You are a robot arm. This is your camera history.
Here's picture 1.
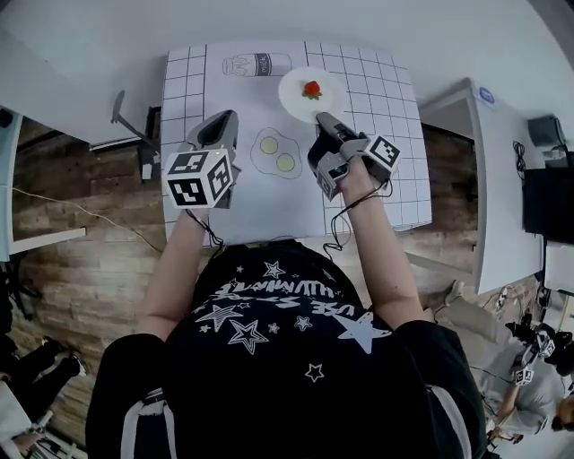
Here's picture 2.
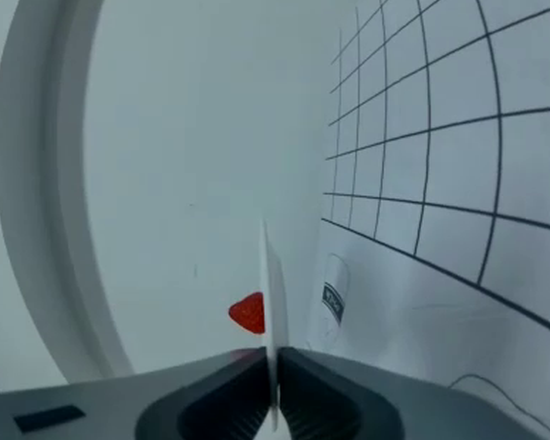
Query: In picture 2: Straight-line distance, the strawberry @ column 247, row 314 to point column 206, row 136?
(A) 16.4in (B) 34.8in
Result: (A)
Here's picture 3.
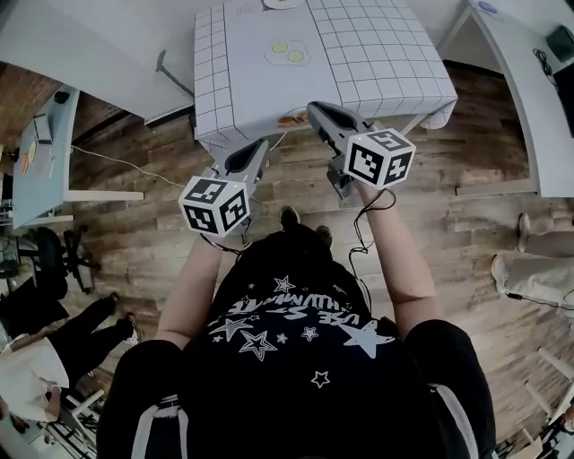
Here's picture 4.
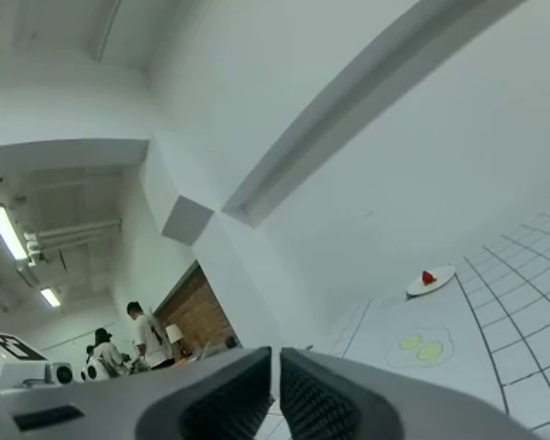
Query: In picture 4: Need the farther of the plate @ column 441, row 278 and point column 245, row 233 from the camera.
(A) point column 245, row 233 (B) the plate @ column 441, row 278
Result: (A)
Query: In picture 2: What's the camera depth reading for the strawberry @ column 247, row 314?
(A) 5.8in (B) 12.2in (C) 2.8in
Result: (A)
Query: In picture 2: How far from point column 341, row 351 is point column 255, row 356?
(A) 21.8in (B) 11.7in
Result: (B)
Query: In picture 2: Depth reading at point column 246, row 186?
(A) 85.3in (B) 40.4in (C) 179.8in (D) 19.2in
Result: (D)
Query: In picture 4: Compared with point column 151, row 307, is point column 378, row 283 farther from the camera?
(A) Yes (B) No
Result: (B)
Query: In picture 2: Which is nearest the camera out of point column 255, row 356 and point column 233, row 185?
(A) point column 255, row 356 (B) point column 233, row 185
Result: (A)
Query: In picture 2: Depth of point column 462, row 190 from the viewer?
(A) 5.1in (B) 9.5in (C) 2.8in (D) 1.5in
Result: (A)
